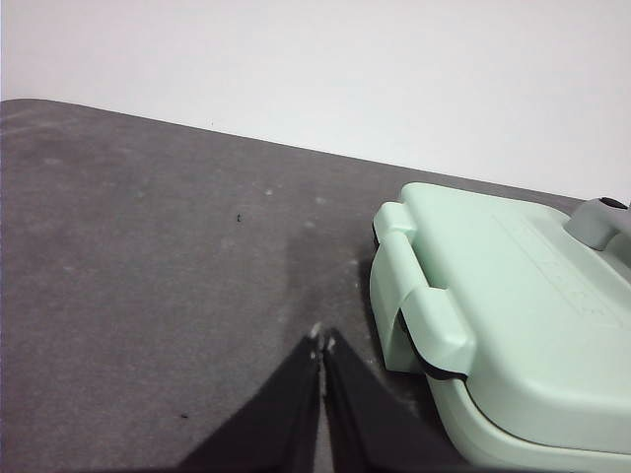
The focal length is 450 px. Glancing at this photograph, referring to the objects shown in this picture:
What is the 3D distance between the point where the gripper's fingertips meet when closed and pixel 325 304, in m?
0.25

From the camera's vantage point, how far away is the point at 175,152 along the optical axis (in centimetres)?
58.6

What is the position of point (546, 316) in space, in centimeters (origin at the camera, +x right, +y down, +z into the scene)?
(12.5, 4.5, 25.2)

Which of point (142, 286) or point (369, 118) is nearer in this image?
point (142, 286)

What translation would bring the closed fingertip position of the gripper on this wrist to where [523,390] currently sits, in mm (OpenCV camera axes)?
(90, 41, 82)

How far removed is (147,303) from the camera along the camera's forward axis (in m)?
0.32

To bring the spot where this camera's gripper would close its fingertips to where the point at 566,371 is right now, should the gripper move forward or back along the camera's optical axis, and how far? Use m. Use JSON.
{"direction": "forward", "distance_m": 0.091}

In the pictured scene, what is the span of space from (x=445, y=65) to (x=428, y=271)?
47.7 cm

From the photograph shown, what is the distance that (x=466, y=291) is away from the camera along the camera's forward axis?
26.4cm

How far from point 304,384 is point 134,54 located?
669 millimetres

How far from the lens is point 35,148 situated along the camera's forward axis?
50.7cm

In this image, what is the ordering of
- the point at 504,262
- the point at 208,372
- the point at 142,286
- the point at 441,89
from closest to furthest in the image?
the point at 208,372 → the point at 504,262 → the point at 142,286 → the point at 441,89

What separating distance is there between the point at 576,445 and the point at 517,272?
0.11 meters

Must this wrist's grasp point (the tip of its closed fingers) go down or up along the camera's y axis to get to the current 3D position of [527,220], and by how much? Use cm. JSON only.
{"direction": "up", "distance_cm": 4.4}

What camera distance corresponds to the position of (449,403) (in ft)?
0.80

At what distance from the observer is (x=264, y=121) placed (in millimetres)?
695

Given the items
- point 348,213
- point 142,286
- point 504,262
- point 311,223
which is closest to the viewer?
point 504,262

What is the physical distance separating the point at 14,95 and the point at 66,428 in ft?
1.98

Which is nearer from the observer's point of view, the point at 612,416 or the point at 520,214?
the point at 612,416

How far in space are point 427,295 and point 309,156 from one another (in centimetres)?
45.8

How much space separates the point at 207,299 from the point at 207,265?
0.05 m

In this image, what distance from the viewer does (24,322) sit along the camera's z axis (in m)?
0.28

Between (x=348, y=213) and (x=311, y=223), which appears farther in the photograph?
(x=348, y=213)

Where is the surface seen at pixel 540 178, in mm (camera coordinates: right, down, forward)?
(376, -101, 778)

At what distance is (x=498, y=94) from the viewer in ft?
2.29

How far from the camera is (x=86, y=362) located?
0.27 meters

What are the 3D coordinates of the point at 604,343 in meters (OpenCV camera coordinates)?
(0.151, 0.057, 0.240)
